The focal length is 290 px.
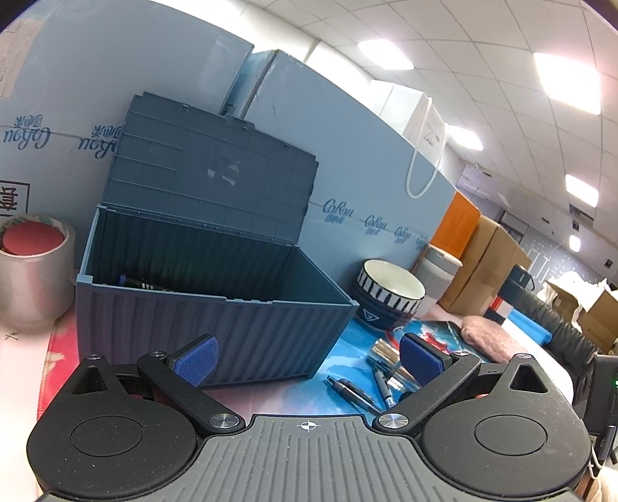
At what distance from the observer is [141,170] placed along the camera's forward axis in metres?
0.199

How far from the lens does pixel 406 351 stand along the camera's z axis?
126 millimetres

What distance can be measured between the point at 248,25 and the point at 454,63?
2.597m

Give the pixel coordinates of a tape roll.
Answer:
(31, 267)

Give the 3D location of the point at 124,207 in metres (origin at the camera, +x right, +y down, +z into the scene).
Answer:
(-0.151, -0.049, 0.197)

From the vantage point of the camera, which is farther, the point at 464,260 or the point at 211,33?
the point at 464,260

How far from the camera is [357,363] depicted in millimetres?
337

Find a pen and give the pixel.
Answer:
(141,285)

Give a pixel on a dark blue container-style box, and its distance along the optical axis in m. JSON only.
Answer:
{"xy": [216, 305], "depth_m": 0.167}

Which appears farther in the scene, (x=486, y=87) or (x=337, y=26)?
(x=337, y=26)

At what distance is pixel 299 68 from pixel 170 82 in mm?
127

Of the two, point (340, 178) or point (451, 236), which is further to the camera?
point (451, 236)

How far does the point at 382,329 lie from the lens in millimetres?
421

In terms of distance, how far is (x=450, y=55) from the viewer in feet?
6.948

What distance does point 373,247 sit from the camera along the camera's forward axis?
1.513 ft

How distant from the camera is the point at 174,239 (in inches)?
9.27

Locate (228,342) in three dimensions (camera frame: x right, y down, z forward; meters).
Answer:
(-0.056, 0.052, 0.189)

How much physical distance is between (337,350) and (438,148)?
1.350 feet

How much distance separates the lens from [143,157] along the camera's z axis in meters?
0.196

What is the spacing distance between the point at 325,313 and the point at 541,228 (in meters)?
6.851
